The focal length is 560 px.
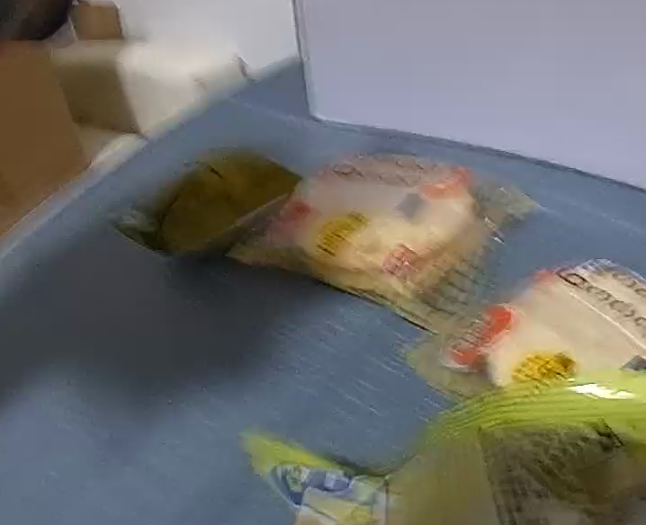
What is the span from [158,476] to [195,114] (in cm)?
25.6

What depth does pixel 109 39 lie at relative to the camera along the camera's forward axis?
110.7cm

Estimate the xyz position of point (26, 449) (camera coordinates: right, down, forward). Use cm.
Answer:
(-11.4, 5.9, 17.7)

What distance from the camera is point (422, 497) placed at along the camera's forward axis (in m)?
0.082

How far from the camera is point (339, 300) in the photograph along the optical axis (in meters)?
0.198

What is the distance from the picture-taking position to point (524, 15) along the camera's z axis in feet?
0.691

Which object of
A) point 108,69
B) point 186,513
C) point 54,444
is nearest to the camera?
point 186,513

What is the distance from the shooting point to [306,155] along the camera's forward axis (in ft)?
0.926

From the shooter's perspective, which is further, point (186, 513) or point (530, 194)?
point (530, 194)

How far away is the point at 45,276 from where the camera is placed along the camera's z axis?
25.3 cm

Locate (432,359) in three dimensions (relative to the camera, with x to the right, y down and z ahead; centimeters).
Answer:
(3.4, 3.0, 17.1)

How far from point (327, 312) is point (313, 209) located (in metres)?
0.043

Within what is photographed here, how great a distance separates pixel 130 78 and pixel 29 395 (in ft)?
2.838

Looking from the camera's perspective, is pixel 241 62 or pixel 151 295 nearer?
pixel 151 295

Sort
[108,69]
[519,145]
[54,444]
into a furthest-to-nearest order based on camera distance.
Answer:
1. [108,69]
2. [519,145]
3. [54,444]

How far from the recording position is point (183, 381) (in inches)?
7.25

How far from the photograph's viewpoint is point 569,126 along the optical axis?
9.11 inches

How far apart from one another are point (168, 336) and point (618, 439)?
15.9 cm

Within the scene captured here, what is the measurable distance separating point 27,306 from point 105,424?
98mm

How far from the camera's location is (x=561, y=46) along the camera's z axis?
0.210 meters

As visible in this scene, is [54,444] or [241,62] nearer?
[54,444]

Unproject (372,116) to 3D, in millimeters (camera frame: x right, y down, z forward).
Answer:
(23, -79, 291)

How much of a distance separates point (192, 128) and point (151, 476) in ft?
0.766
